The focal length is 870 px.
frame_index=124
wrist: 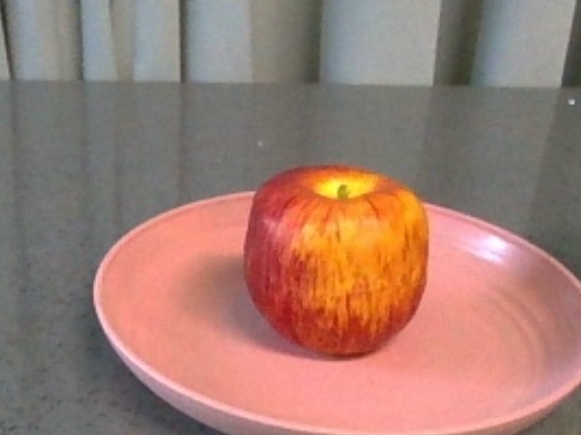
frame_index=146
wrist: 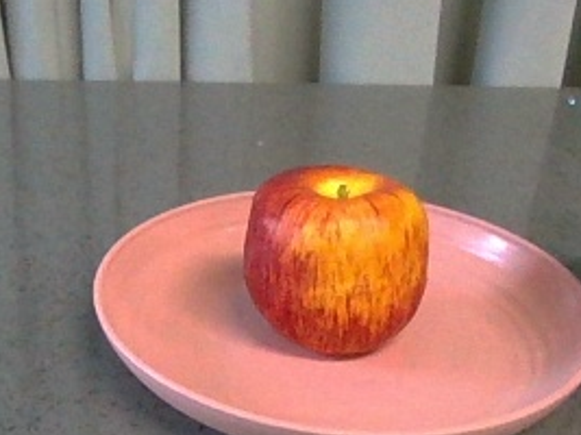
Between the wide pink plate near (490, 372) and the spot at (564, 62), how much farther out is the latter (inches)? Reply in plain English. My estimate is 16.9 inches.
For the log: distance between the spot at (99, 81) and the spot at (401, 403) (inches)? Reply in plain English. That's roughly 18.5 inches.
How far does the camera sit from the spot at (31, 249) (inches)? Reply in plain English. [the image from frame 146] It's 16.8 inches away.
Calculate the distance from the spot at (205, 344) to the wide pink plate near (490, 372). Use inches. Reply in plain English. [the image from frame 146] Around 4.3 inches.
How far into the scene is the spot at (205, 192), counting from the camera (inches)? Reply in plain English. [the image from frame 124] That's 20.2 inches.
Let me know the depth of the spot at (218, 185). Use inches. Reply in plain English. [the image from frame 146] 20.7 inches from the camera.
